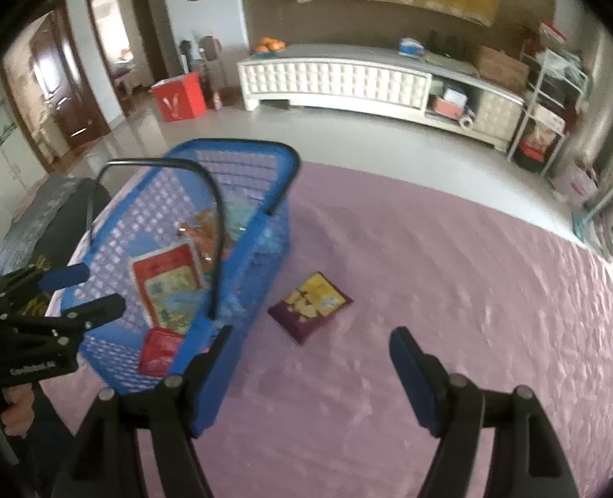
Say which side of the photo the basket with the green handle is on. The basket is on the left, but its handle is black, not green.
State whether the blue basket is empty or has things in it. It has things in it.
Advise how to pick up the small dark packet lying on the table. Grip it lightly by its edges so that it doesn't get crushed.
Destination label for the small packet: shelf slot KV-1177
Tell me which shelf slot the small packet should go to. The small packet should go to shelf slot KV-1177.
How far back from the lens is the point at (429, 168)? 1.015 m
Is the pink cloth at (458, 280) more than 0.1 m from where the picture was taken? yep
